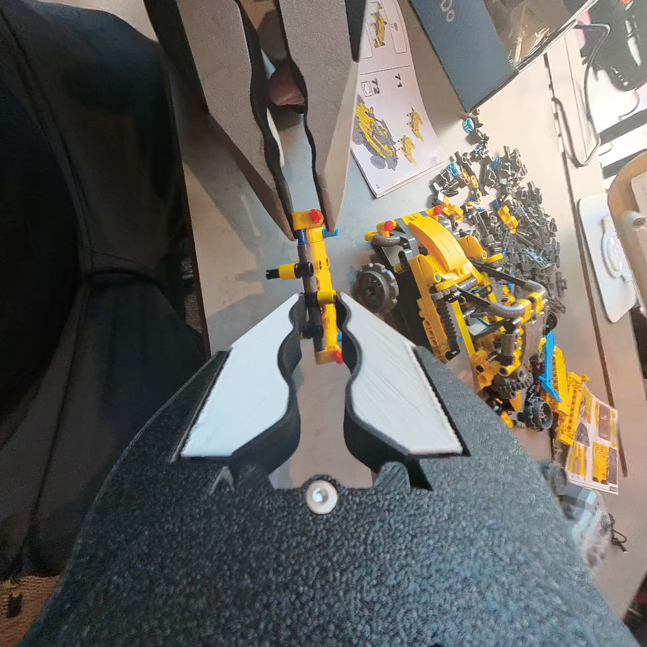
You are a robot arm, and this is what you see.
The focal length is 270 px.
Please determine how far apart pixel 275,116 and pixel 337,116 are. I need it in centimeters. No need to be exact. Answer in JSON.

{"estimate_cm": 13}

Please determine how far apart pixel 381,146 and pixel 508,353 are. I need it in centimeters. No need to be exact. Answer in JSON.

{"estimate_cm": 21}

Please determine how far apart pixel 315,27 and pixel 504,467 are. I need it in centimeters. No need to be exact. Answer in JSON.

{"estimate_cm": 16}

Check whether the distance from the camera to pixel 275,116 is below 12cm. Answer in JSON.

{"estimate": false}

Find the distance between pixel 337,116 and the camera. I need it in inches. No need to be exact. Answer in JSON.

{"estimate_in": 4}

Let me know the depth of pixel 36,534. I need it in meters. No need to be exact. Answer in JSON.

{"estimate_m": 0.19}

